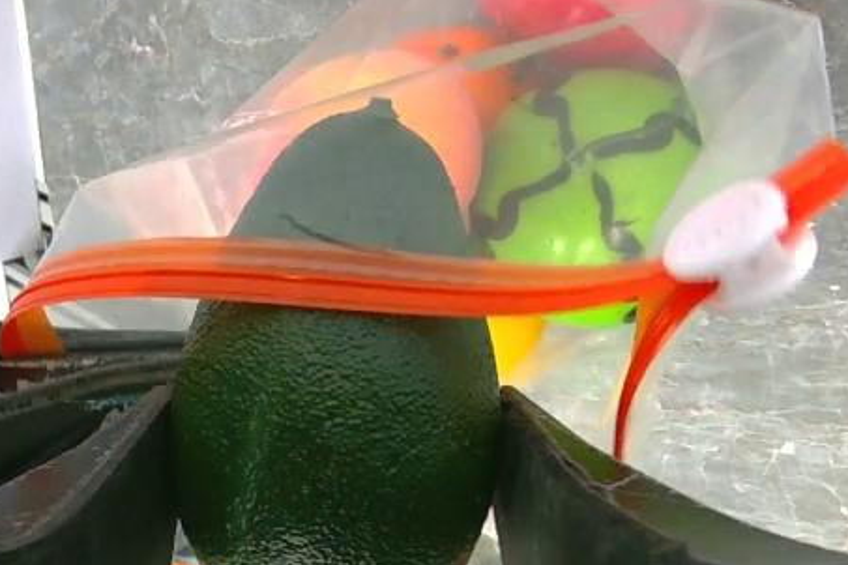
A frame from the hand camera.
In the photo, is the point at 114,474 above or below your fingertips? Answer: below
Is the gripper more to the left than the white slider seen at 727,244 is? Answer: yes
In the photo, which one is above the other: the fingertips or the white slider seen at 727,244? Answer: the white slider seen at 727,244
